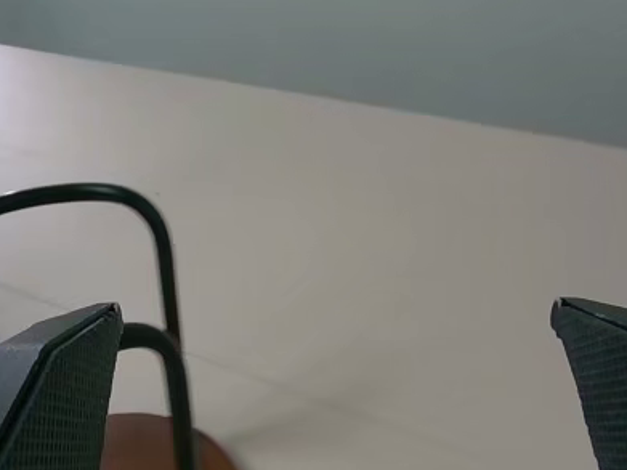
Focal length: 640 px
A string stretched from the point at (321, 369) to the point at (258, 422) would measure 2 inches.
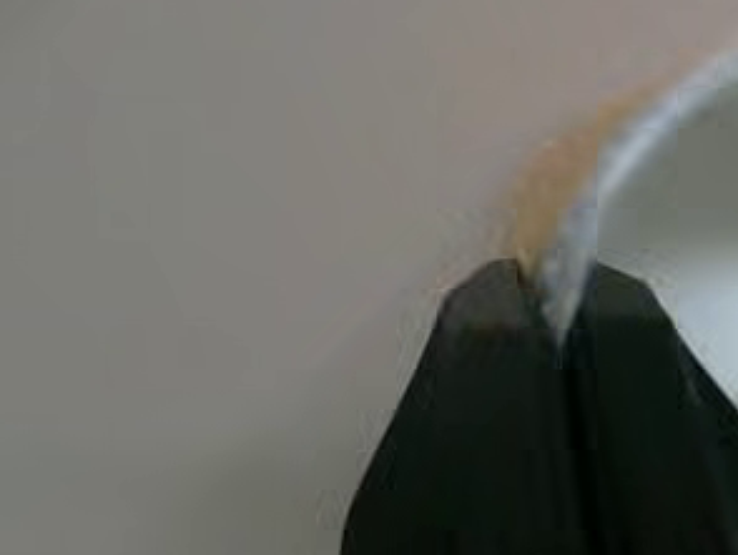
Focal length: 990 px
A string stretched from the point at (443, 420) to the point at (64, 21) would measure 5 inches.
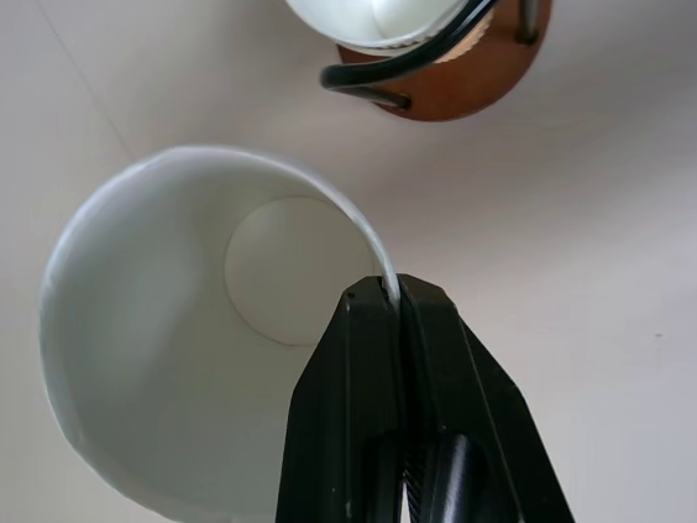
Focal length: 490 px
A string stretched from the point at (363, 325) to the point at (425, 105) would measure 8 inches.
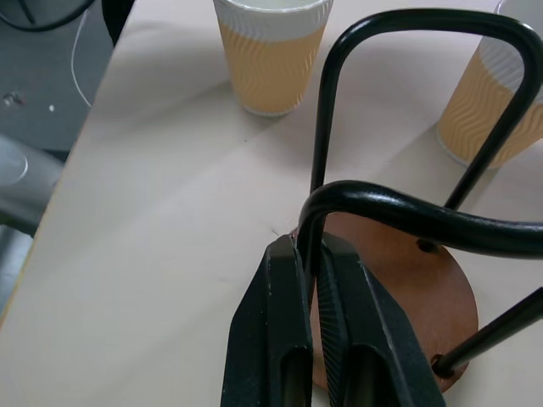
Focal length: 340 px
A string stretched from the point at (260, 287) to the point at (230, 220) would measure 5 inches.
